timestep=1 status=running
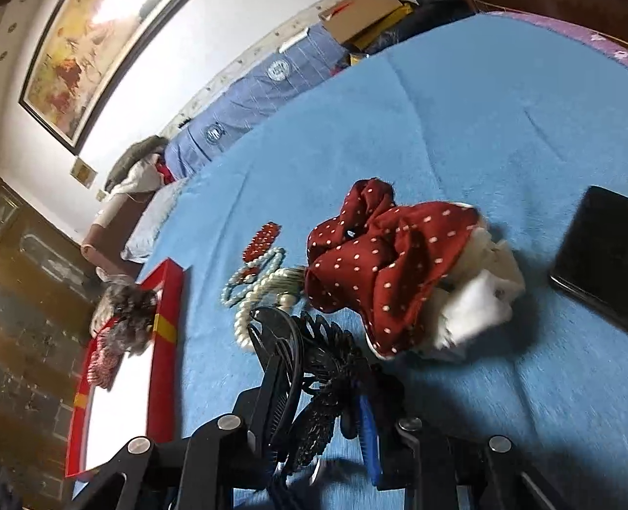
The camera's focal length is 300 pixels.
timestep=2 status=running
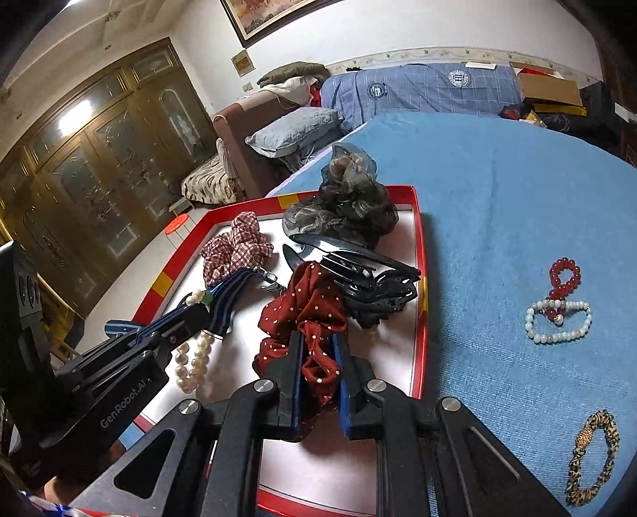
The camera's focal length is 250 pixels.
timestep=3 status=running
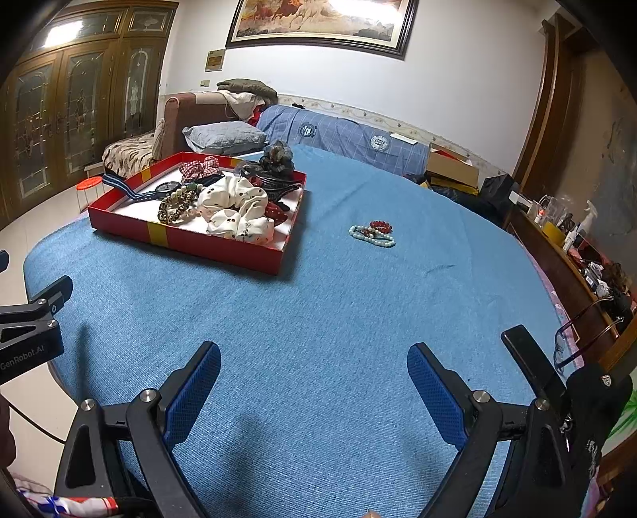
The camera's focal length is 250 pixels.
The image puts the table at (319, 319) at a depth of 20.5 cm.
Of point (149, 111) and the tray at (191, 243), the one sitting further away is point (149, 111).
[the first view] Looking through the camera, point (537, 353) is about 10.3 cm away.
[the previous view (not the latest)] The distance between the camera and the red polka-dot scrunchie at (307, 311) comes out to 11.9 cm.
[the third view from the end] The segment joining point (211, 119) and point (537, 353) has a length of 194.4 cm.
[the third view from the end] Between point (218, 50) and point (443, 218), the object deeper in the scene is point (218, 50).
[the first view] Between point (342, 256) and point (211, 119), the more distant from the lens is point (211, 119).
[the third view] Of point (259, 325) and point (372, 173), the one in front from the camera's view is point (259, 325).
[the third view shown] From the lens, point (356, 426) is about 13.7 cm away.
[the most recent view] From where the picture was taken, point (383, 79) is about 142.1 cm away.
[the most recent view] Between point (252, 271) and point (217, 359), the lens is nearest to point (217, 359).
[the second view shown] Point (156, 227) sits 276.6 cm from the camera.
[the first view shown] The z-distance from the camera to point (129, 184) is 173.1 cm.
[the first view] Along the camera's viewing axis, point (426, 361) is 13.6 cm out.
